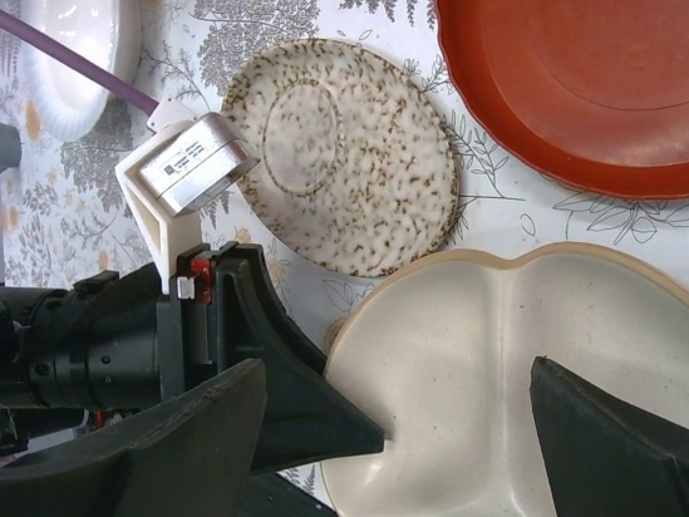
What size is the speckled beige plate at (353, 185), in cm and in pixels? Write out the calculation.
True size ≈ 13.1 cm
Edge pixels: (315, 40), (371, 276)
Apparent size = √((371 - 315)² + (276 - 40)²) = 243 px
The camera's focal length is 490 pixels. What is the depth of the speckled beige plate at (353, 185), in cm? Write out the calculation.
Distance = focal length × true size / apparent size = 490 × 13.1 / 243 = 26.4 cm
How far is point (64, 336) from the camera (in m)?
0.21
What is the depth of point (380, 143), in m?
0.26
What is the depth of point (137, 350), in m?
0.21
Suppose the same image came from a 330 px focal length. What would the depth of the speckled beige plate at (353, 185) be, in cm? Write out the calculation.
Distance = focal length × true size / apparent size = 330 × 13.1 / 243 = 17.8 cm
